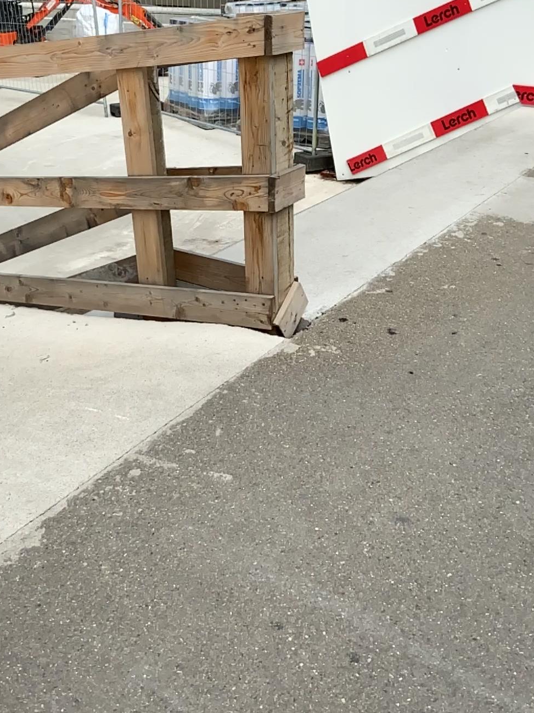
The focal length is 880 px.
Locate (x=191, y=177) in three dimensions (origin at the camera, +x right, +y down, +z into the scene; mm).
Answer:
(-270, -643, 3102)

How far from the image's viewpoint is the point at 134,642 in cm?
187

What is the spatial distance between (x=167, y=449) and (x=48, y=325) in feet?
4.05

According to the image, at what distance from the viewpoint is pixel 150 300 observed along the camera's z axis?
339cm

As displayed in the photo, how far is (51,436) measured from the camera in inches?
102

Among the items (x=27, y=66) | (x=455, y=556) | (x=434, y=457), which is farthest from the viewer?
(x=27, y=66)

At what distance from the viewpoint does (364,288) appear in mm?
3539

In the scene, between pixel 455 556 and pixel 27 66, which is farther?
pixel 27 66

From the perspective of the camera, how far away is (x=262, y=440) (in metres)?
2.55

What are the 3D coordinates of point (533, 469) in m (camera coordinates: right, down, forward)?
(0.73, 0.31, 2.47)

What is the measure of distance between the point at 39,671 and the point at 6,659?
3.1 inches

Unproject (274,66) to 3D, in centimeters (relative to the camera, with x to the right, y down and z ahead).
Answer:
(2, -95, 282)

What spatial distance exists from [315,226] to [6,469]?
88.5 inches

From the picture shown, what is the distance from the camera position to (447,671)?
1.82 m

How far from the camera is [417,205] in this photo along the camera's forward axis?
14.9 ft

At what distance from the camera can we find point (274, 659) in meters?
1.84

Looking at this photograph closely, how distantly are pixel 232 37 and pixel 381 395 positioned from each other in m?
1.26

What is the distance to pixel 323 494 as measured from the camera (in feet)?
7.68

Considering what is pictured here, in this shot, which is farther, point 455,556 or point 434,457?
point 434,457

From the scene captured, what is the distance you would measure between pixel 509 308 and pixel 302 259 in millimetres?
906

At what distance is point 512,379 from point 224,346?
38.7 inches

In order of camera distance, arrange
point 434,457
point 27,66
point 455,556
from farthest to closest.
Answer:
point 27,66
point 434,457
point 455,556
